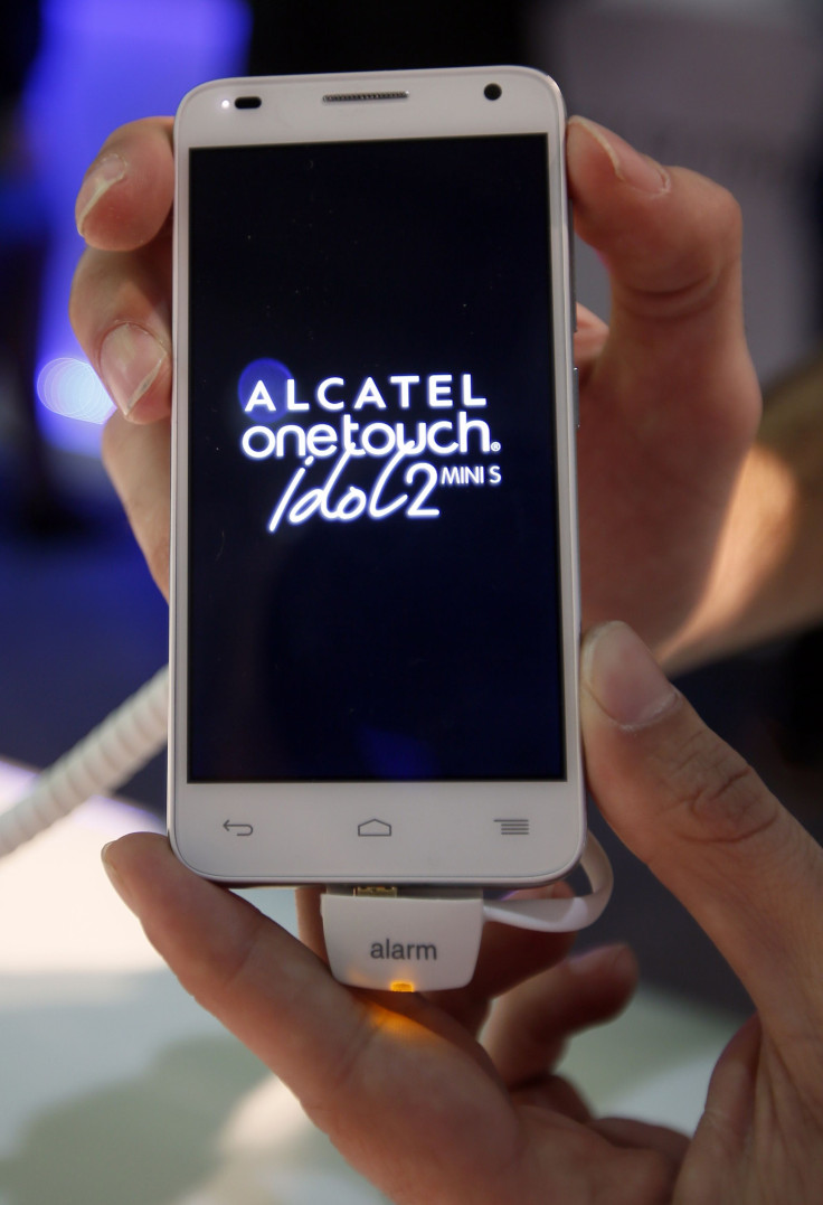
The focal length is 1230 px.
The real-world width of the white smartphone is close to 2.5 in.
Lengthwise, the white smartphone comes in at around 5.1 in.
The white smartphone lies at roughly 7.7 in from the camera.
